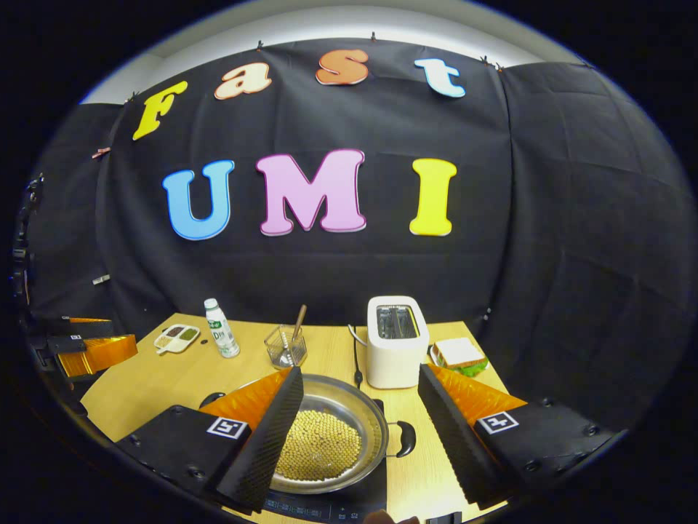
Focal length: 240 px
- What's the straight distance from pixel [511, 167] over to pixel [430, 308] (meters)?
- around 0.751 m
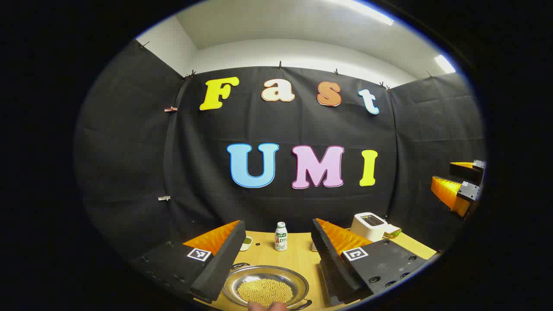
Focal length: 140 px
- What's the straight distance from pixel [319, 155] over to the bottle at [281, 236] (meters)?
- around 0.591 m
